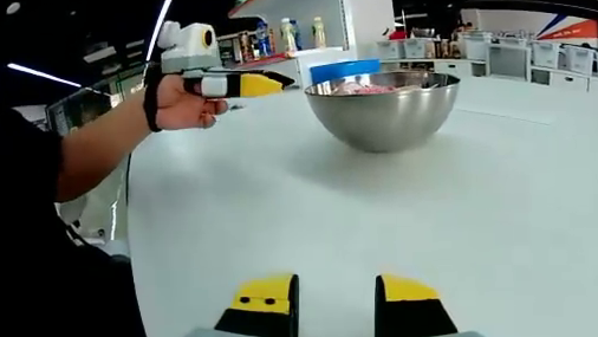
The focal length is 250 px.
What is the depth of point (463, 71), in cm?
206.7
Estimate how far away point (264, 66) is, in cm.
115.7
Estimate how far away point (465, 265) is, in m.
0.137
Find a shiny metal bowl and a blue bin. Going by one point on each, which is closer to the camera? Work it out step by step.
Shiny metal bowl: pixel (389, 122), depth: about 24.3 cm
Blue bin: pixel (329, 69), depth: about 97.3 cm
Depths: 24.3 < 97.3
Closer to the camera: shiny metal bowl
